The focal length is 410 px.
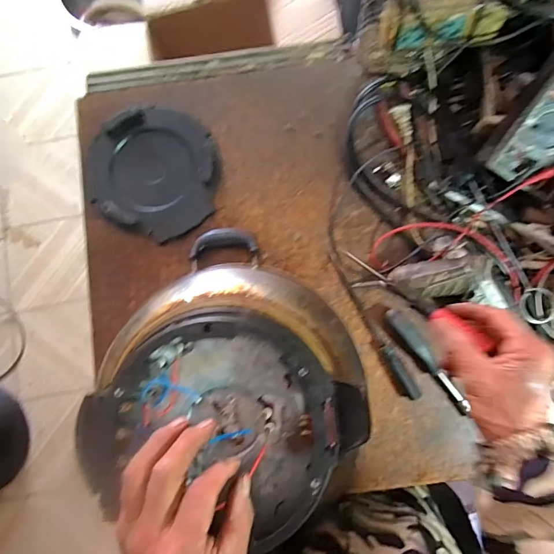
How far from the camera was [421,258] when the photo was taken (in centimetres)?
55.0

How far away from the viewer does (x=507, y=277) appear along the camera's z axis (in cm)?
52.5

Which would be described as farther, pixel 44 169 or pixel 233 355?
pixel 44 169

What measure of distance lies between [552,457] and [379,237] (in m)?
0.326

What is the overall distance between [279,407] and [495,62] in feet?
1.756

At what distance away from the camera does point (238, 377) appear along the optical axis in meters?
0.386

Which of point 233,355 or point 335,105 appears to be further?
point 335,105

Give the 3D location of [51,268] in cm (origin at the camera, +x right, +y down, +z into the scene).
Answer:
(-74.8, -2.8, 134.1)

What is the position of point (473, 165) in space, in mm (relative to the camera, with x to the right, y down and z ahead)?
(257, -145, 528)

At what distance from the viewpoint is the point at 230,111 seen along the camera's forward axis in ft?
1.921

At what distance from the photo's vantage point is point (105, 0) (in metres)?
1.330

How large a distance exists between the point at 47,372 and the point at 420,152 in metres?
1.306

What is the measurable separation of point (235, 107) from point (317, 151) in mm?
137

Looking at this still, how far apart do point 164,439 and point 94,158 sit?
16.55 inches

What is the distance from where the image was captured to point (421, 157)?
1.835 ft

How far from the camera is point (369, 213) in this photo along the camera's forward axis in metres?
0.559

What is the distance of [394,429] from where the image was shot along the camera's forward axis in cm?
52.9

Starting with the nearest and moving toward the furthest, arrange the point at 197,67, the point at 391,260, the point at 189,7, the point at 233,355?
the point at 233,355
the point at 391,260
the point at 197,67
the point at 189,7

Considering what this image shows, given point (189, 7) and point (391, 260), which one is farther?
point (189, 7)

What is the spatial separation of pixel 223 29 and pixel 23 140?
0.730 metres

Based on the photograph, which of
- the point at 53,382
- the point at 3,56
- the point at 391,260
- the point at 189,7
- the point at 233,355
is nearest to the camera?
the point at 233,355

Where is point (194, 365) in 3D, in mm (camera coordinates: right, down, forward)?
(-79, 85, 388)

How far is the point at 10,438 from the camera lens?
1245 millimetres
